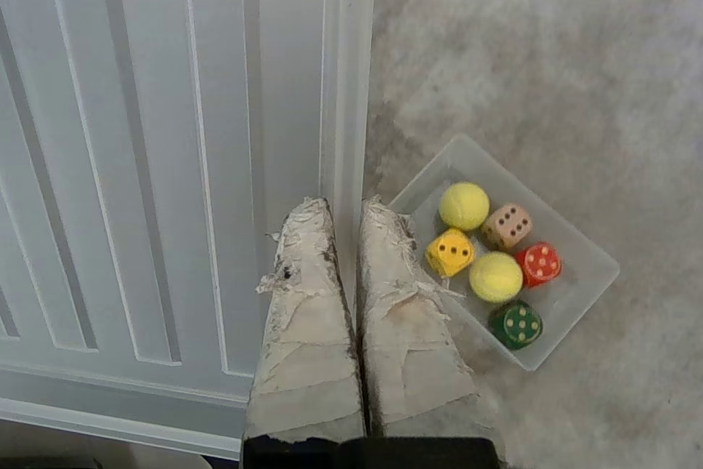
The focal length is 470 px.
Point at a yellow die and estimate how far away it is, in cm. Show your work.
Position in the image: (451, 254)
Edges: (438, 238), (461, 269)
Span in pixels = √((461 - 438)² + (269 - 238)²) = 39 px
Physical span ≈ 4.9 cm
Distance = focal length × physical span / span in pixels = 470 × 4.9 / 39 = 59.1 cm
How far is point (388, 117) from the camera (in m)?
0.69
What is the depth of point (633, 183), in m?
0.65
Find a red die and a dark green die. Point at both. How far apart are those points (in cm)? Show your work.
Red die: at (538, 259), depth ≈ 58.3 cm
Dark green die: at (515, 323), depth ≈ 57.2 cm
Difference in the image plane ≈ 8.4 cm
Depth difference = 58.3 - 57.2 = 1.1 cm
Distance = √(difference in the image plane² + depth difference²) = √(8.4² + 1.1²) = 8.5 cm
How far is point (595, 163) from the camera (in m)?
0.66
